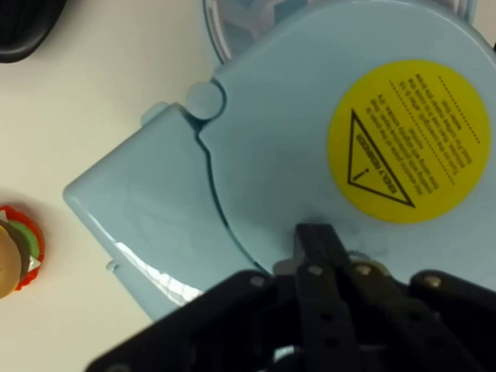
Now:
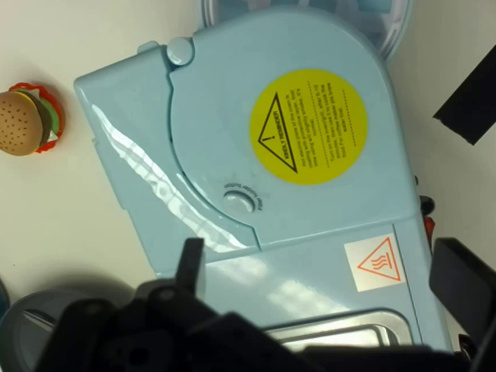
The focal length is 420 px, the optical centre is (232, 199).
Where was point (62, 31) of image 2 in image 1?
[22, 138]
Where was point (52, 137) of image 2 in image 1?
[33, 265]
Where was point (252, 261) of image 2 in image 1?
hidden
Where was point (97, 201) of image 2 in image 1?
[107, 330]
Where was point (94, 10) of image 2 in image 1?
[56, 103]
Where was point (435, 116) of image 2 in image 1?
hidden
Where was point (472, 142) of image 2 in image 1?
out of view
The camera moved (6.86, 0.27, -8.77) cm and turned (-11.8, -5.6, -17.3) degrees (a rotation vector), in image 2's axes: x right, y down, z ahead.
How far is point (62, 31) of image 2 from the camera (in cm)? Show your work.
In image 1: (22, 138)
Lens distortion: small
Corrected for the turn = (22, 138) rotated by (11.8, 5.6, 17.3) degrees = (100, -5)
Disparity in x = 100 - 62 = 38 px
Pixels from centre = 100 - 232 = -132 px
Depth = (focal length * move right - pixels from centre * move ahead) / disparity = (420 * 6.86 - (-132) * (-8.77)) / 38 = (2881.2 - 1157.64) / 38 = 1723.56 / 38 = 45.4 cm
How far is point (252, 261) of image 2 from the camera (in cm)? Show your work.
In image 1: hidden, so can't triangulate
Estimated depth: about 27.5 cm
